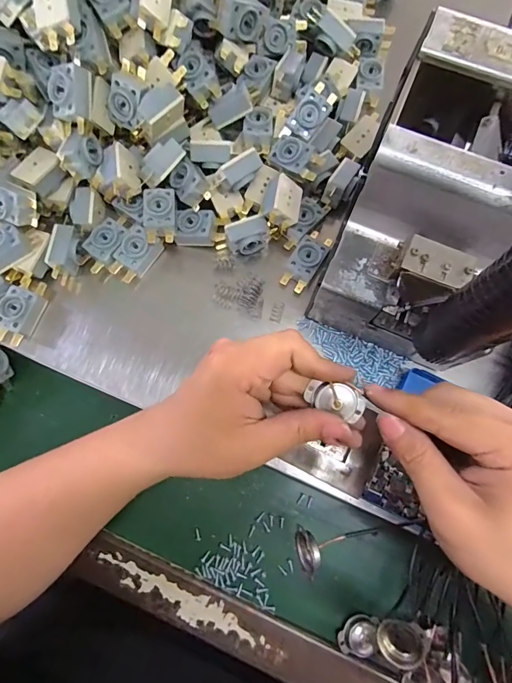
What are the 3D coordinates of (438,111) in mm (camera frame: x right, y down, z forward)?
(134, -169, 288)

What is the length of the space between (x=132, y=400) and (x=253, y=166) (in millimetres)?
224

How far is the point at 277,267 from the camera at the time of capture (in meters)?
0.358

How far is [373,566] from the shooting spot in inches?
12.53

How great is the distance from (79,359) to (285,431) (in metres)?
0.206

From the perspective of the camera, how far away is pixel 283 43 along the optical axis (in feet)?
1.214

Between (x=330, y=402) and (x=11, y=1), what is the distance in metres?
0.374

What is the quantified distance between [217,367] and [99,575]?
0.226 m

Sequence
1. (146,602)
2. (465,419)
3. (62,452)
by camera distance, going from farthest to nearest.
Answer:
(146,602), (62,452), (465,419)

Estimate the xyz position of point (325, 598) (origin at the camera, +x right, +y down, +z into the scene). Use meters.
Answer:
(0.056, 0.205, 0.312)

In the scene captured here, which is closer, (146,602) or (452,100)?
(452,100)

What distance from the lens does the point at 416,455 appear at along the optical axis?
214mm

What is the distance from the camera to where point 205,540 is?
32.3cm

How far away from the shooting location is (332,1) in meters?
0.406

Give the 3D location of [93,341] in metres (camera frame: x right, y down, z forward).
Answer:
(-0.140, 0.000, 0.339)

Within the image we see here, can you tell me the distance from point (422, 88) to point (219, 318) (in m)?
0.231

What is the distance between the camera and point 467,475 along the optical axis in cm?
20.6

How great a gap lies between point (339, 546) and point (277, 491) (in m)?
0.065

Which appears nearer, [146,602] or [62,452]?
[62,452]

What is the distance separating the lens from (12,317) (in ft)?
1.058

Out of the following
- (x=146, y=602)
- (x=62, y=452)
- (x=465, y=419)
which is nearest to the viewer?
(x=465, y=419)

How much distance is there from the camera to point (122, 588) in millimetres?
313
